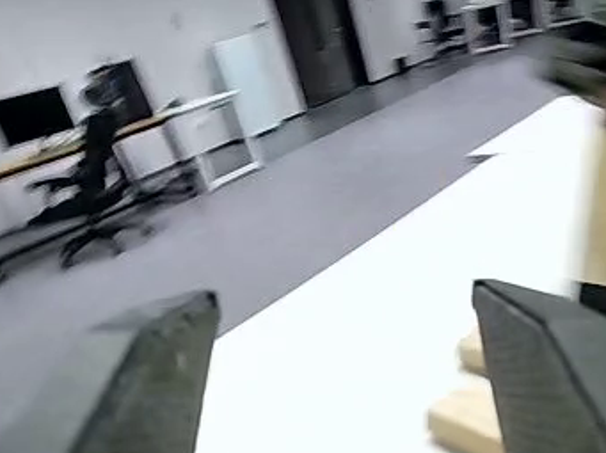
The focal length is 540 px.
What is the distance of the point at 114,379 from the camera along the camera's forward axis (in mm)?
66

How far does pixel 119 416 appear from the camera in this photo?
6.4 cm

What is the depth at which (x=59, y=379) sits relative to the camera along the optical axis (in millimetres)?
66

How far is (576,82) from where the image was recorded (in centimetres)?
25.7

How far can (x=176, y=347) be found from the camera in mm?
82

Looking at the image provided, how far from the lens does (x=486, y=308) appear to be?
0.09 m

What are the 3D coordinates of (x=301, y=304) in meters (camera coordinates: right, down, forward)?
(-0.002, 0.078, 0.529)

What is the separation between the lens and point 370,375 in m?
0.41

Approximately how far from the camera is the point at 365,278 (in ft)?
1.81

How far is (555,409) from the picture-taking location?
0.223 ft
